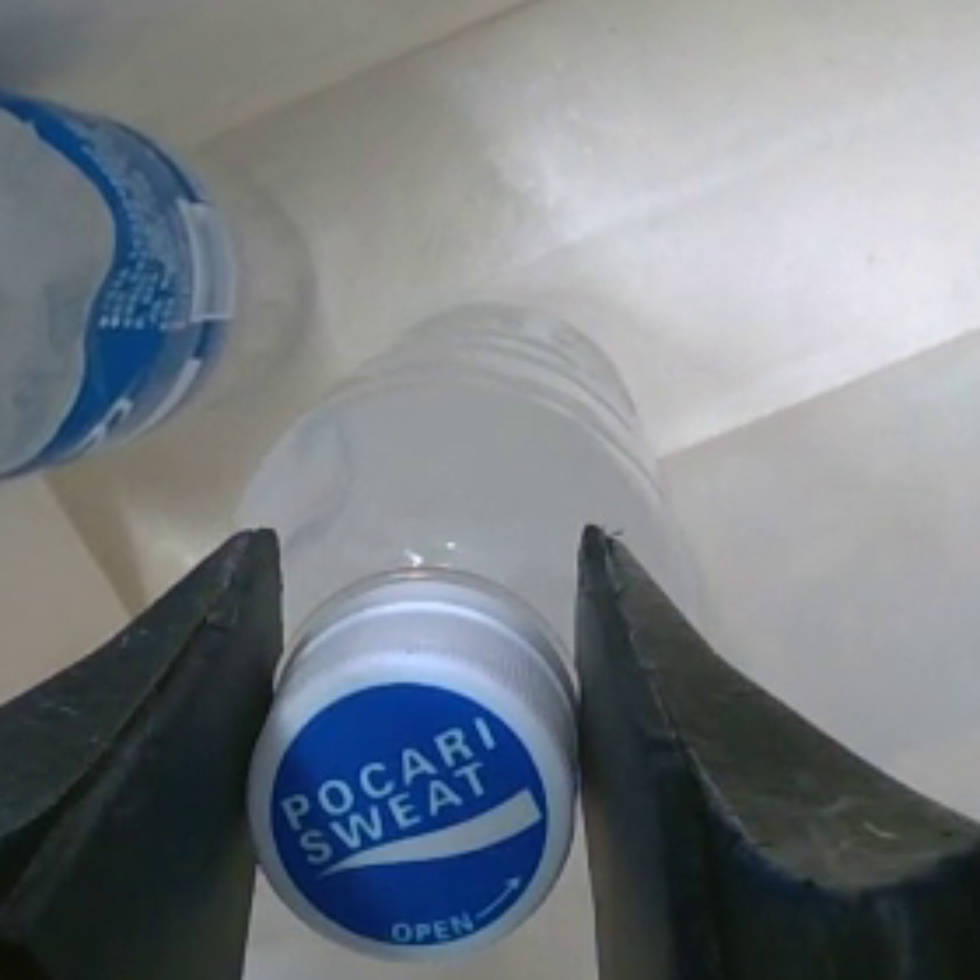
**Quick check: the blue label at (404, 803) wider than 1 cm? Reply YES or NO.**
YES

